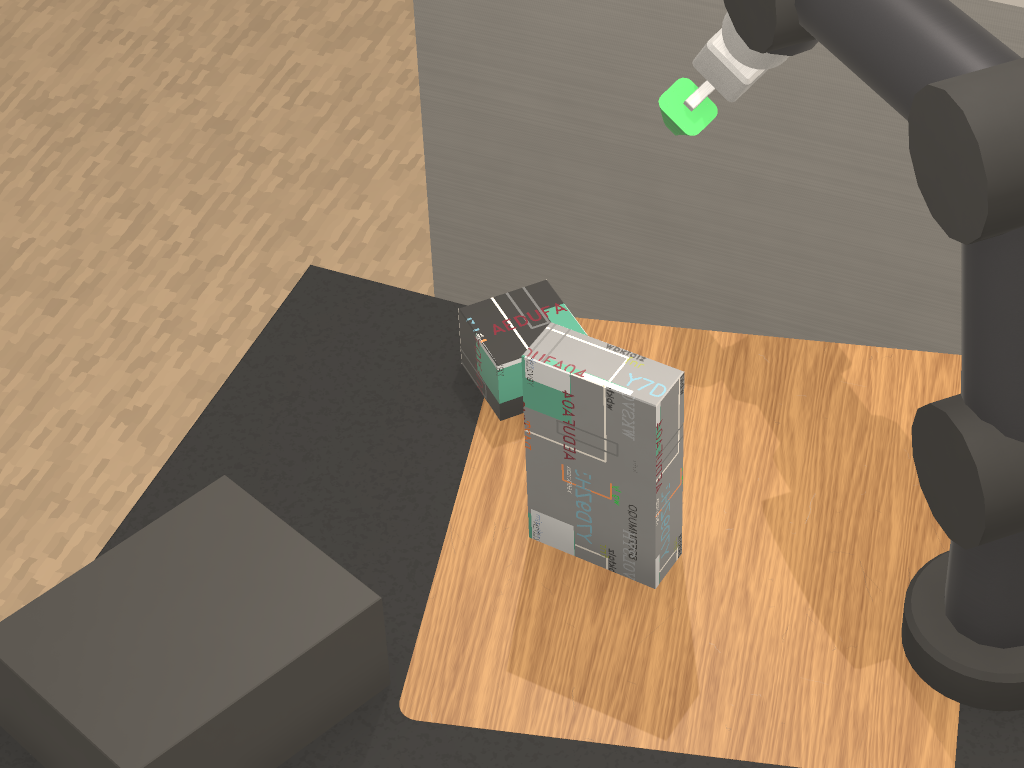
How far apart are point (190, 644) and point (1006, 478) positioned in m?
0.498

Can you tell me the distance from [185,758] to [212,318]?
5.782 feet

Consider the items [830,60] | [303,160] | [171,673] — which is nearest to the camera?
[171,673]

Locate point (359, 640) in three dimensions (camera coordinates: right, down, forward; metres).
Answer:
(-0.094, 0.158, 1.628)

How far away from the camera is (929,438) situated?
5.139ft

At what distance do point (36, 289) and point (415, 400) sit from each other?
5.136 feet

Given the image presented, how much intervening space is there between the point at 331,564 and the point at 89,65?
85.35 inches

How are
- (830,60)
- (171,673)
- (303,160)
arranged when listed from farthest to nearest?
(303,160), (830,60), (171,673)

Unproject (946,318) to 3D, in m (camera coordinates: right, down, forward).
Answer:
(0.340, -0.051, 2.061)

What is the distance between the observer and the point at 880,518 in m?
1.770

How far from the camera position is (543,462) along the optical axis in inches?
67.28

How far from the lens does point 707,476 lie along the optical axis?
1804 mm

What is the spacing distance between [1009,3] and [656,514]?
0.466m

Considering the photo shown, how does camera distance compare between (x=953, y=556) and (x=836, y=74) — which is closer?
(x=953, y=556)

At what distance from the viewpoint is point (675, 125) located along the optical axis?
181.5 cm

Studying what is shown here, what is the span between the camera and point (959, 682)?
5.361 feet

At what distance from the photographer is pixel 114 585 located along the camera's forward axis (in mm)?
1636

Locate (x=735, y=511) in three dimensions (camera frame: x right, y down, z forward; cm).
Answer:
(15.1, 8.6, 177.9)

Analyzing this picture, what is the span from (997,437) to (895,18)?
0.820ft

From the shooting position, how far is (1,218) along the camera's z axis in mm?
3442

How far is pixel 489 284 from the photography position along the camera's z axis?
224.3 cm

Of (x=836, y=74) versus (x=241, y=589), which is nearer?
(x=241, y=589)

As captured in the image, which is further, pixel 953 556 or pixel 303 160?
pixel 303 160
